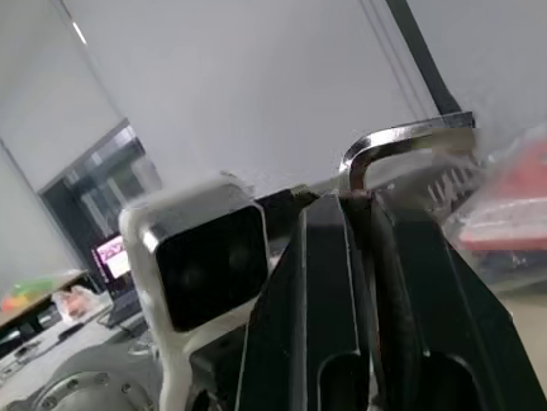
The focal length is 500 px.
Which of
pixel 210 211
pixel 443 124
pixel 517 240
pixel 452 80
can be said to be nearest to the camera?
pixel 443 124

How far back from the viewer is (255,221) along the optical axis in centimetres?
17.7

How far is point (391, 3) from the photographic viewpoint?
3.307ft

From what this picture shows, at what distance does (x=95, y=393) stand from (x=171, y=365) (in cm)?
6.4

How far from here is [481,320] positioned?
0.205 ft

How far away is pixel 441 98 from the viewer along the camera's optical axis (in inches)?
40.76

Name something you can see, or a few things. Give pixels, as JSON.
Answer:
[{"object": "hex key", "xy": [402, 141]}]

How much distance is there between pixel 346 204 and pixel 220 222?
0.083m

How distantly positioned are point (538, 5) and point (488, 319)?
2.992 ft

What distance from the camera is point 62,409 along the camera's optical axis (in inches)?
8.72

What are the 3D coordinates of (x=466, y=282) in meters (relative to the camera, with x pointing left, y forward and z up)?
(-0.026, 0.067, -0.010)

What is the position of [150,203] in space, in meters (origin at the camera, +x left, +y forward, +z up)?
(0.042, 0.174, 0.001)

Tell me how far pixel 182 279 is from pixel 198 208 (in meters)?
0.024

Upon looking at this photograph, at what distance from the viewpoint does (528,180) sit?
18.62 inches

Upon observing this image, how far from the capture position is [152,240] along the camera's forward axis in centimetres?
16.3

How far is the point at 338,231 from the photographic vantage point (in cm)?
7.6

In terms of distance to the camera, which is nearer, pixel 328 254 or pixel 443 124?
pixel 328 254

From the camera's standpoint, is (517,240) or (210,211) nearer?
(210,211)
